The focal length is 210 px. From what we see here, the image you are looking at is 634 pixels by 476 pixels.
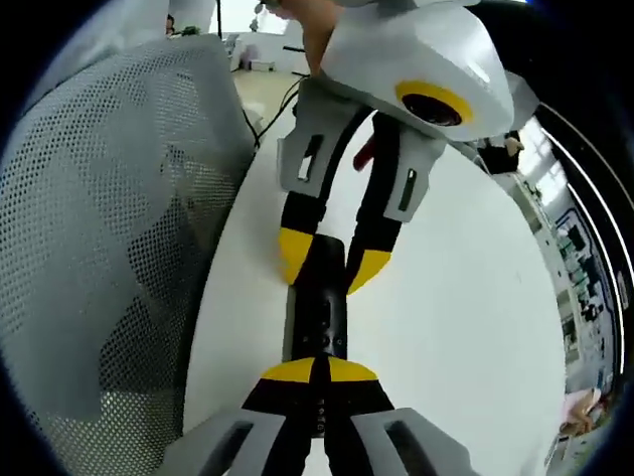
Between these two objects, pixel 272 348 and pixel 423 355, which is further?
pixel 423 355

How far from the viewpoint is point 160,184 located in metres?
0.126

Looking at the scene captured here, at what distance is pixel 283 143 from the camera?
4.39 inches

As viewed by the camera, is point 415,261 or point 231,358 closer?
point 231,358

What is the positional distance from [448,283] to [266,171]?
0.252 meters

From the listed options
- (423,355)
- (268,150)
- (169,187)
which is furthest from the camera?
(268,150)

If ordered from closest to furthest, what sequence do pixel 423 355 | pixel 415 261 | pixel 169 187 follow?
pixel 169 187, pixel 423 355, pixel 415 261

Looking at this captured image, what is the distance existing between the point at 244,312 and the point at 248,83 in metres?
3.045

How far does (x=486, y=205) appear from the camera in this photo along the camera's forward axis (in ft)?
1.426

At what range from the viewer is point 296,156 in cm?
11.5

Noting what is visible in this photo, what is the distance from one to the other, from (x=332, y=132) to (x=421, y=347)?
0.632 ft

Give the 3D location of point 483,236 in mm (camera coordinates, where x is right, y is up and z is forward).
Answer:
(328, 8, 323)

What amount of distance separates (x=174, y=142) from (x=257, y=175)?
3.93 inches

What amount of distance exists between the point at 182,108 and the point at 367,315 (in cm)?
24.2

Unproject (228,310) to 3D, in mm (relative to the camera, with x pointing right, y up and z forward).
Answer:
(-63, -51, 136)

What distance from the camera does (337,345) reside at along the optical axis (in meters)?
0.137

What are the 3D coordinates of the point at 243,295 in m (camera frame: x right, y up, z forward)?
(-0.055, -0.042, 0.145)

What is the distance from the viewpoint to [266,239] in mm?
178

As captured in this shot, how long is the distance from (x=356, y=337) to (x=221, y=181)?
7.70 inches

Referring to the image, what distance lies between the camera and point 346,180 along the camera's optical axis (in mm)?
259

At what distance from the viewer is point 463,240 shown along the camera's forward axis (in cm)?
28.4

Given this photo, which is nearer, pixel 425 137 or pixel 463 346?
pixel 425 137

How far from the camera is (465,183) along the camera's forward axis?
0.444 metres
